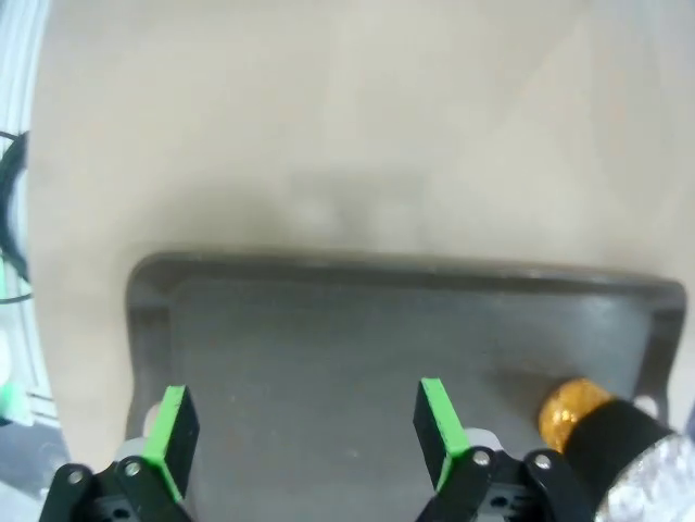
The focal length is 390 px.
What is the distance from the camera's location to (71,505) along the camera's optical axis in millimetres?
62

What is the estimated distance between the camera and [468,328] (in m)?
0.234

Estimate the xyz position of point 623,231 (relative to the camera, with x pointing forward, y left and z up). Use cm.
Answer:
(23.0, -19.6, 2.8)

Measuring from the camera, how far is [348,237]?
0.224m

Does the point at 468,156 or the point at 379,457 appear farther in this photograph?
the point at 379,457

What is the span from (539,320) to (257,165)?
0.656 ft

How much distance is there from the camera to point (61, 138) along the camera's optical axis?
202mm

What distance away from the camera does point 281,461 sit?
0.816 ft

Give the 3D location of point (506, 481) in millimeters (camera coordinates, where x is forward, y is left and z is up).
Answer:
(86, -41, -54)

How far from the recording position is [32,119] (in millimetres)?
197

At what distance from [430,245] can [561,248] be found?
0.091m

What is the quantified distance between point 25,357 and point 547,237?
0.575 metres

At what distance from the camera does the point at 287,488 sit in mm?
254

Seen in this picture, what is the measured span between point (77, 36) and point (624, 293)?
0.427 meters

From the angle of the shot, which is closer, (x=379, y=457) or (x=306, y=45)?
(x=306, y=45)

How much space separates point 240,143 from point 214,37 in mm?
70

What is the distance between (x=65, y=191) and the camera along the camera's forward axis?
0.209m

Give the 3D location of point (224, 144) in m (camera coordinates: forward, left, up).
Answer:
(0.211, 0.071, 0.073)

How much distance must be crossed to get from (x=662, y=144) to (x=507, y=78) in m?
0.143

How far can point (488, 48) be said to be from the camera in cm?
20.4
